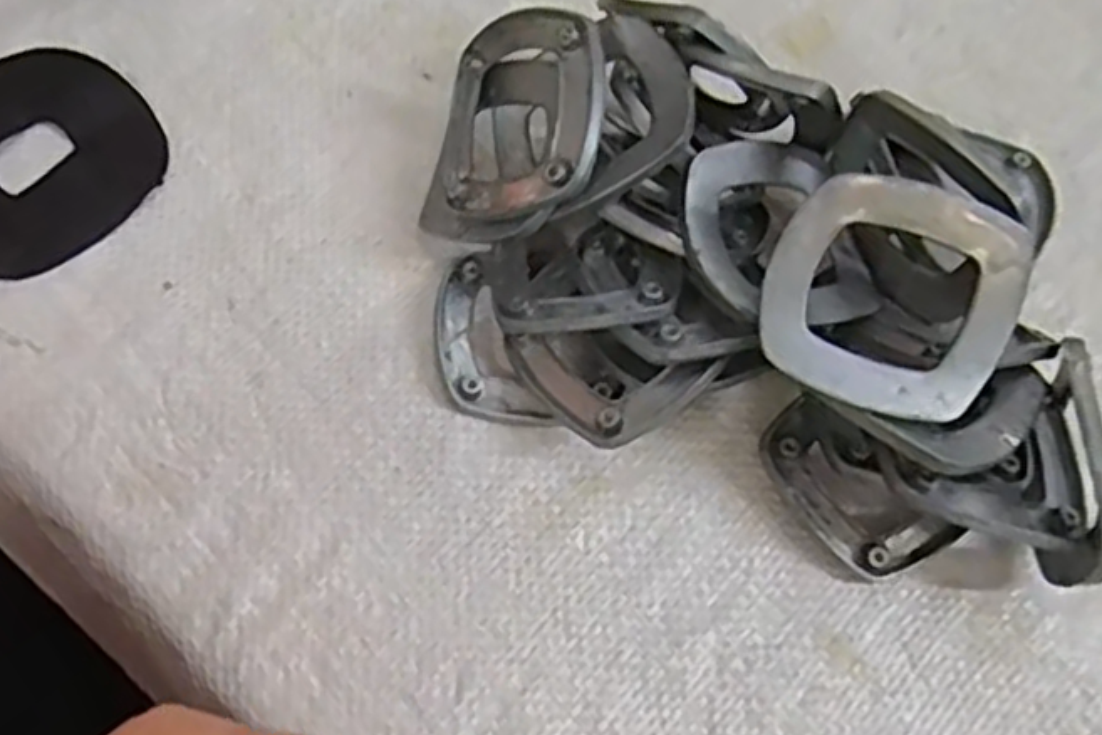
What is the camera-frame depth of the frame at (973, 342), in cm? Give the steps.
Opposite edges: (775, 247), (1013, 334)
True span parallel to the image plane: about 6.5 cm
Span in pixels = sqrt((1013 - 775)^2 + (334 - 247)^2) = 253 px
Focal length: about 970 px
Depth = focal length * true span / span in pixels = 970 * 6.5 / 253 = 24.9 cm
